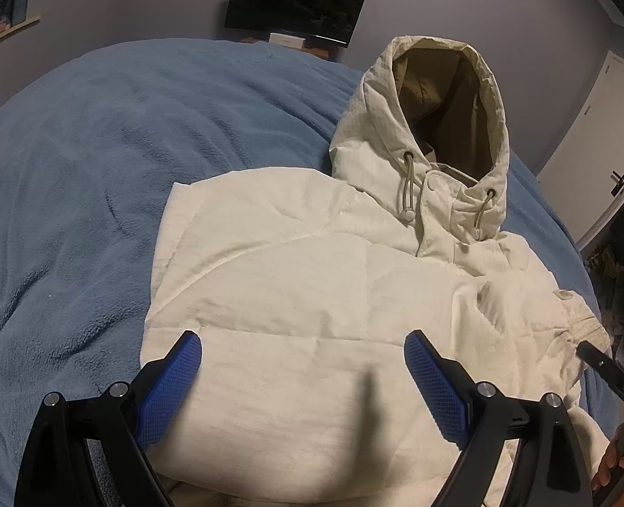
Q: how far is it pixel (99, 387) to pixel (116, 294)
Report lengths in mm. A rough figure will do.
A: 72
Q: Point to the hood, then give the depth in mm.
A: (440, 119), 362 mm
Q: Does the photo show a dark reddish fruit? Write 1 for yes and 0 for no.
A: 0
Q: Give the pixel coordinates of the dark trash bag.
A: Not in the image.
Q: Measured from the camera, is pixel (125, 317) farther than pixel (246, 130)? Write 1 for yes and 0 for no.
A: 0
